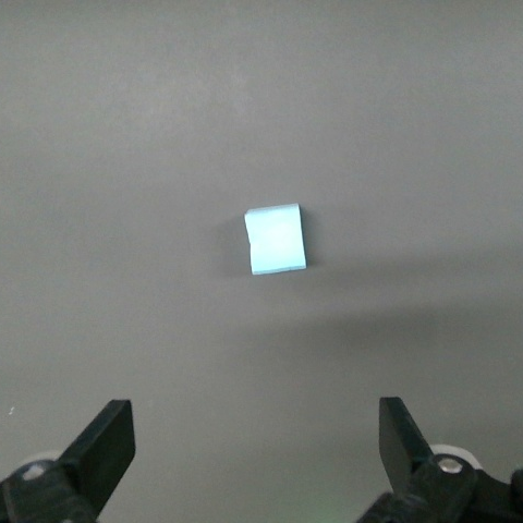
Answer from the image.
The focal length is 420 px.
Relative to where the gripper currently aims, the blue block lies 0.1 centimeters right and 6.6 centimeters up.
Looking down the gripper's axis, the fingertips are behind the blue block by 28.9 centimeters.
